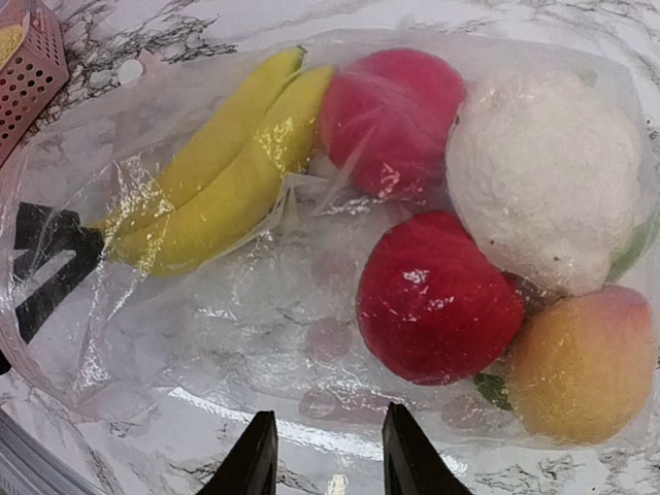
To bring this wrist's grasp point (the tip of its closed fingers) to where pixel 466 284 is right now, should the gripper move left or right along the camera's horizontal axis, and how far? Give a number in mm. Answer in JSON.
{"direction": "right", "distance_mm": 52}

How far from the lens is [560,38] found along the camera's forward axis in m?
0.198

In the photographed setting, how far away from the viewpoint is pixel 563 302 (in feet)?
0.417

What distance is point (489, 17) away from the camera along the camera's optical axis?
213 mm

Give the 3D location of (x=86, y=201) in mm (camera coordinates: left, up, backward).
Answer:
(201, 37, -256)

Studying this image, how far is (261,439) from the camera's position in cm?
7.4

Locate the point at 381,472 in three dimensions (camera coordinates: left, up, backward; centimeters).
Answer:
(-3.5, -13.5, -17.9)

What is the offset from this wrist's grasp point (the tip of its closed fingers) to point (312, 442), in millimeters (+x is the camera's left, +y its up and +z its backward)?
(8, -67, -96)

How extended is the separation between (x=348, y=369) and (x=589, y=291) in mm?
133

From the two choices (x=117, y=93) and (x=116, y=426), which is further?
(x=117, y=93)

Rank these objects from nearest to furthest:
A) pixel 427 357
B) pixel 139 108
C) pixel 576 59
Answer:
pixel 427 357 → pixel 576 59 → pixel 139 108

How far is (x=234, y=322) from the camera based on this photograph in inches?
8.36

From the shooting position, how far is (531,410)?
0.123m

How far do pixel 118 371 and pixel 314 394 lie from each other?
0.491ft

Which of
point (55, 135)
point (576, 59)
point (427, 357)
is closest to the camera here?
point (427, 357)

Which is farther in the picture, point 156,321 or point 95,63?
point 95,63

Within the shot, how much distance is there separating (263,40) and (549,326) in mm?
270

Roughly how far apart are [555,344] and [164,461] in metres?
0.253

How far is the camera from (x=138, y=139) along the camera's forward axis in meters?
0.264

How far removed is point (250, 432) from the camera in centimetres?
7.7

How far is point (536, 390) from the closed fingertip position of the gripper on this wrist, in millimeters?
92

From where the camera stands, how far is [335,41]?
0.765ft

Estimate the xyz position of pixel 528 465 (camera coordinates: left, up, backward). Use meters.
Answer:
(-0.124, -0.133, -0.160)

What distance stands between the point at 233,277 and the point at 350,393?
9.9cm

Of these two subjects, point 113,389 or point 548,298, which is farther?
point 113,389

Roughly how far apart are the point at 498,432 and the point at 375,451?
0.073m

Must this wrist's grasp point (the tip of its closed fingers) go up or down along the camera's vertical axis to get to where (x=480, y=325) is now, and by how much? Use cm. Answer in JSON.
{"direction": "up", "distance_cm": 2.1}
